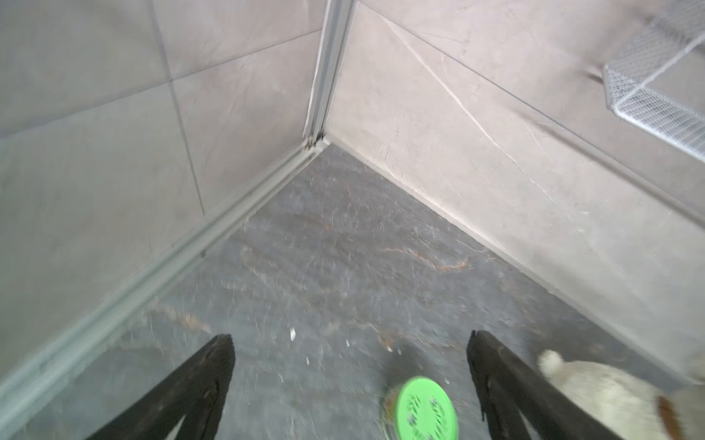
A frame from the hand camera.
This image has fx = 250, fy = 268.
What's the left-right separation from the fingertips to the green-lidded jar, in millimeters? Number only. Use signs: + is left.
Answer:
-67
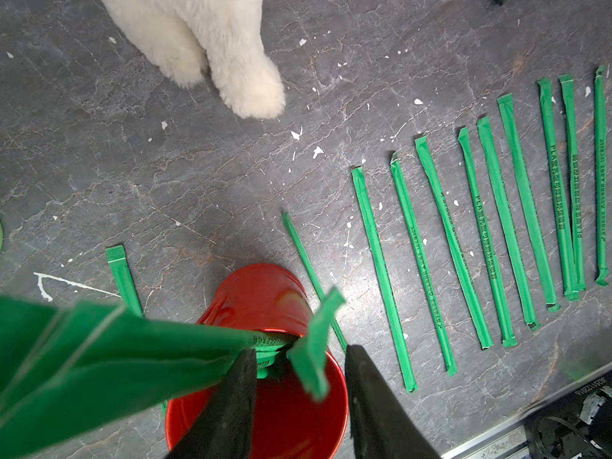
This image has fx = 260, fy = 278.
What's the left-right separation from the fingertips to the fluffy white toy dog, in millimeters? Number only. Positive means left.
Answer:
+84
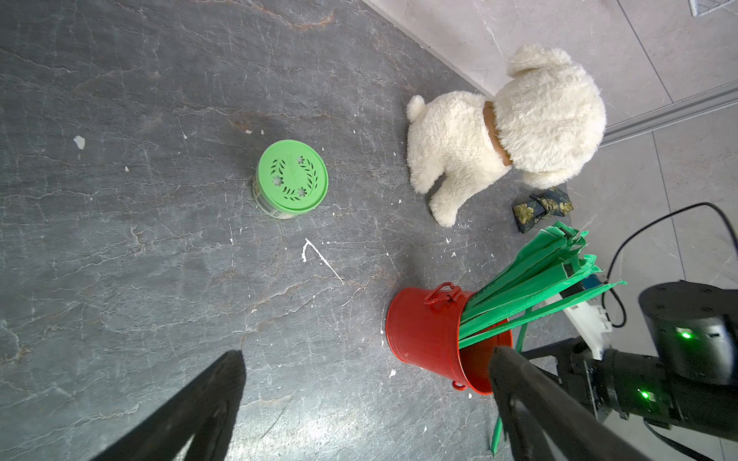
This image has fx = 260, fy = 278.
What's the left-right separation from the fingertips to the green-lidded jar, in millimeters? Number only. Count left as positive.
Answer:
+73
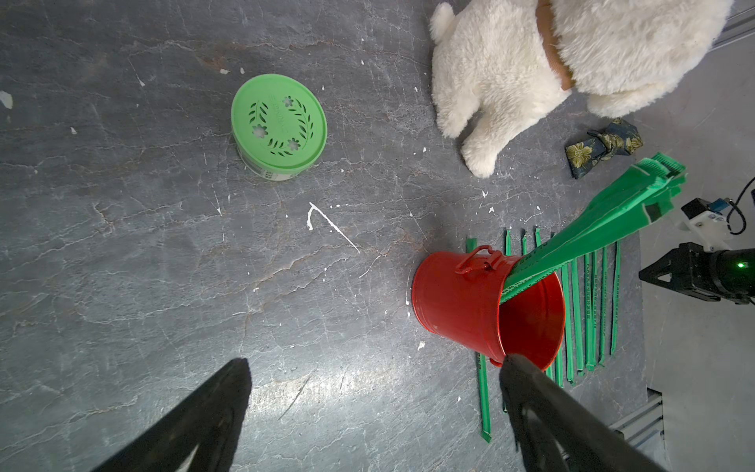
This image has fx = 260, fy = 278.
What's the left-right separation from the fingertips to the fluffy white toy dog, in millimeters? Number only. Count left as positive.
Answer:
-199
